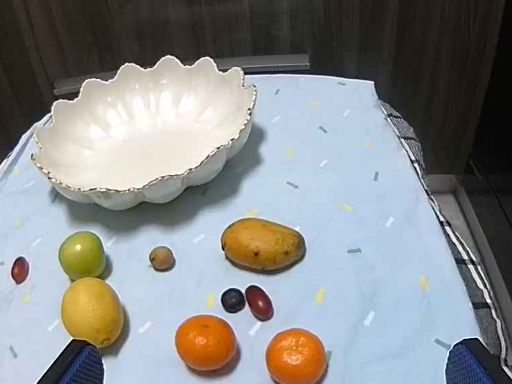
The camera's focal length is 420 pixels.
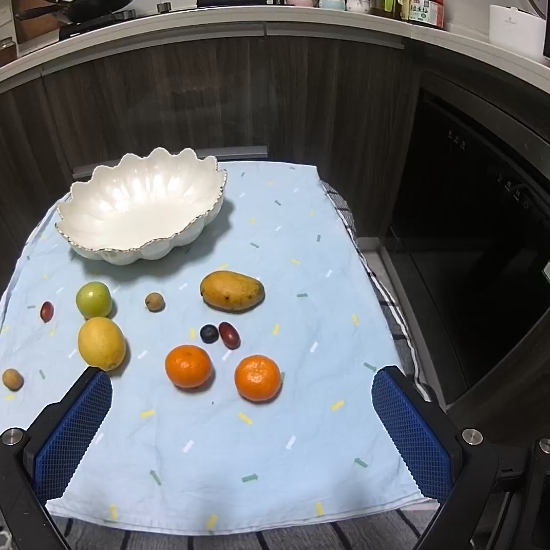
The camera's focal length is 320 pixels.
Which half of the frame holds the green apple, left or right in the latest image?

left

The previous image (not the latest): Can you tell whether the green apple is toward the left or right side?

left

